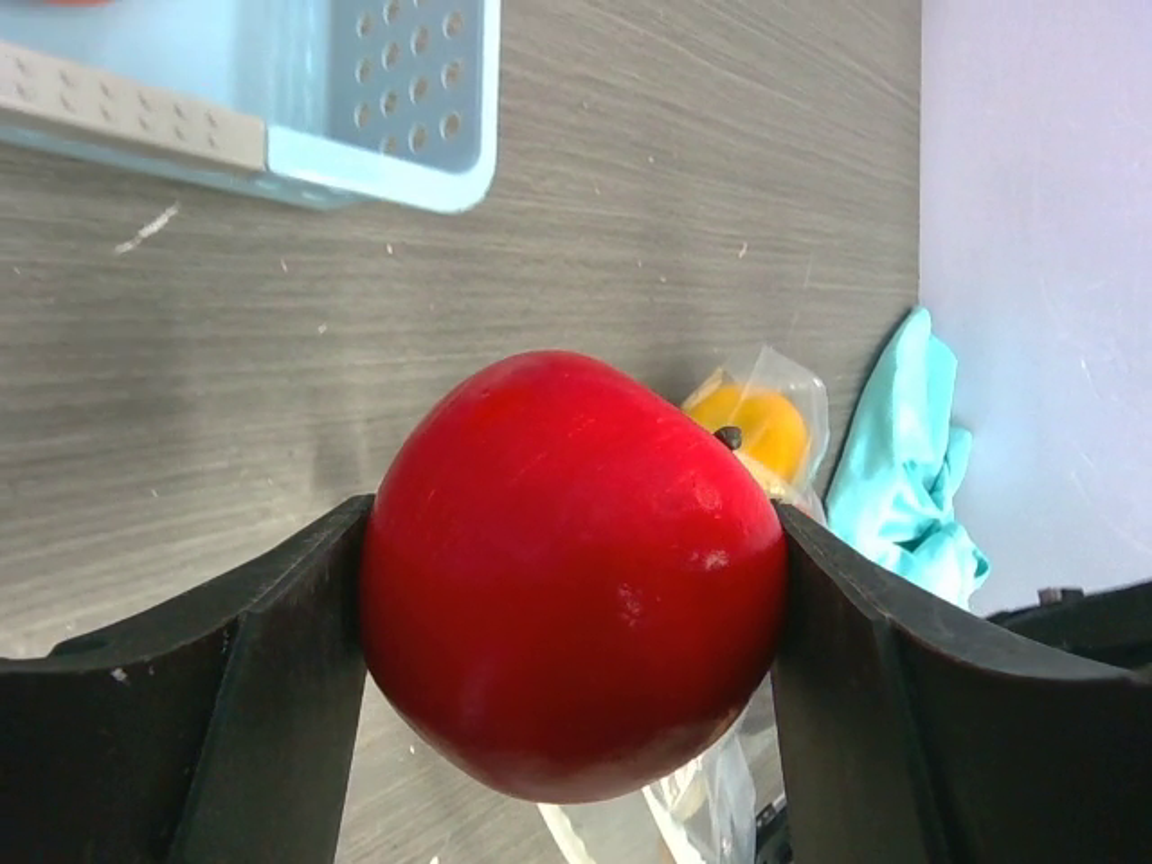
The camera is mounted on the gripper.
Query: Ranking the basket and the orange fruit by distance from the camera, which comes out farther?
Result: Farther: the orange fruit
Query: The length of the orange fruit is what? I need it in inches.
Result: I make the orange fruit about 2.3 in.
